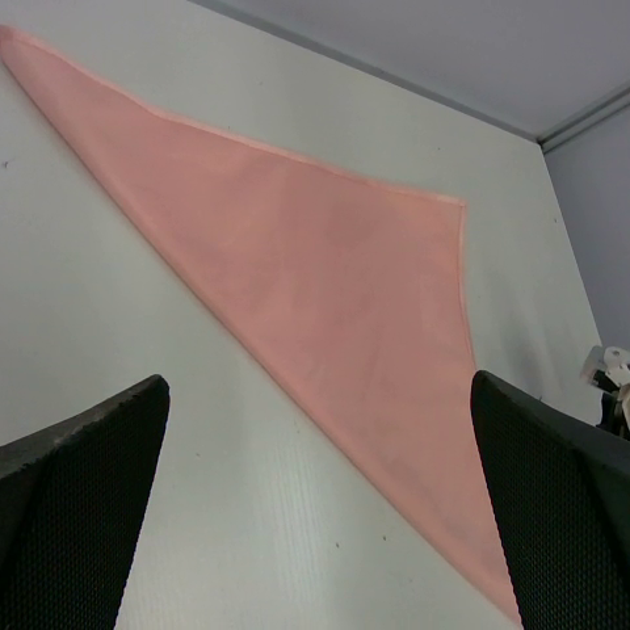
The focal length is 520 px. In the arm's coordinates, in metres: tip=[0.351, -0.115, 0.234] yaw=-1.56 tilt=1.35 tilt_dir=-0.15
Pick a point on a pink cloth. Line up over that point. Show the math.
Pink cloth: pixel (328, 265)
Spot straight below the gripper: (106, 468)
Error right in the picture ≈ 0.167 m
Error up in the picture ≈ 0.195 m
Picture right, in the arm's axes = (cos(yaw), sin(yaw)) = (cos(-1.56), sin(-1.56)) = (0.011, -1.000)
Picture up, in the arm's axes = (-sin(yaw), cos(yaw)) = (1.000, 0.011)
Move = error right × picture right + error up × picture up = 0.167 × (0.011, -1.000) + 0.195 × (1.000, 0.011) = (0.197, -0.165) m
New position = tip + move = (0.351, -0.115) + (0.197, -0.165) = (0.548, -0.280) m
Distance to move = √(0.197² + (-0.165)²) = 0.257 m
Already lined up (within 0.02 m)? 0.257 ≥ 0.02, so no
